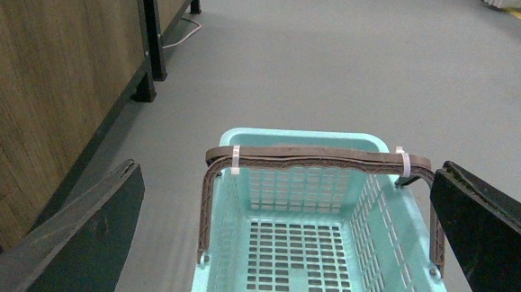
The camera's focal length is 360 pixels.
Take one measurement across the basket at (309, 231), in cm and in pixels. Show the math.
Real span ≈ 27.0 cm
Edge pixels: (201, 217), (421, 217)
Span in pixels = 421 − 201 = 220 px
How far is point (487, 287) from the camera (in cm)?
7.9
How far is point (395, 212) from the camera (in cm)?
49.1
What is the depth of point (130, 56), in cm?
92.3
